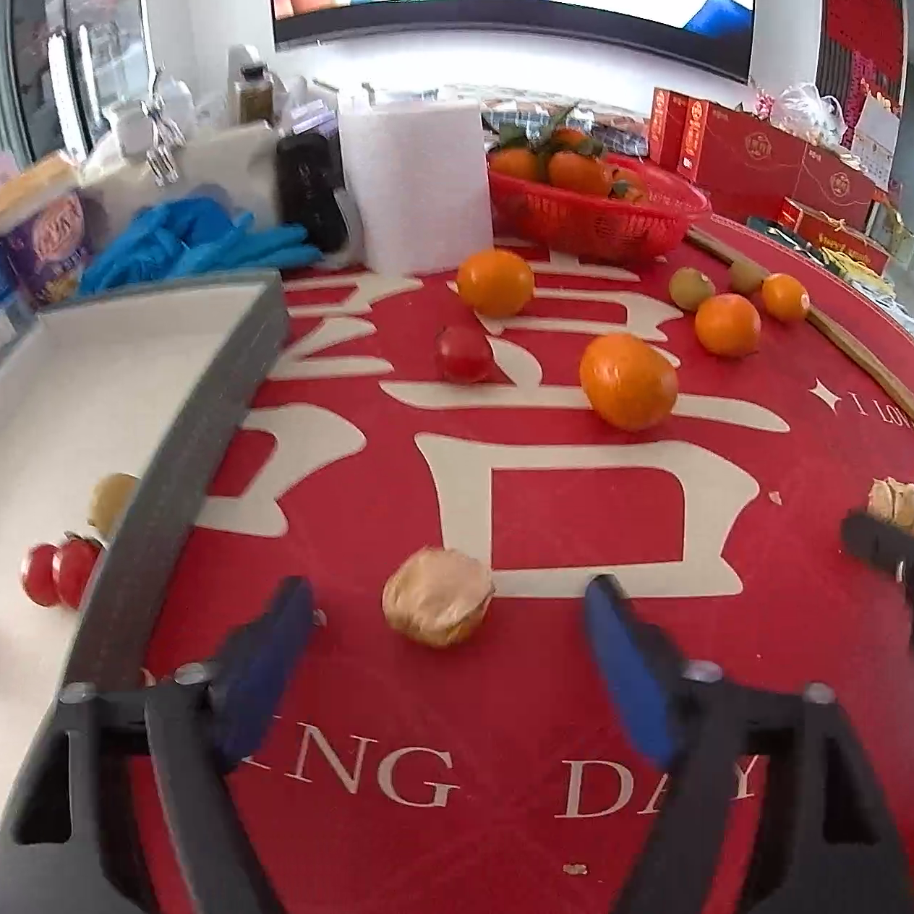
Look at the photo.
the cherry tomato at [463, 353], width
2.2 cm
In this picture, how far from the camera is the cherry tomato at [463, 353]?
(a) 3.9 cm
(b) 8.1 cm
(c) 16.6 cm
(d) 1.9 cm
(c) 16.6 cm
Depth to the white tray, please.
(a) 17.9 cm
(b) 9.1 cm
(a) 17.9 cm
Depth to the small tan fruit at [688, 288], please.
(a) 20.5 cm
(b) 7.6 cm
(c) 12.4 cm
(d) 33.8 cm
(a) 20.5 cm
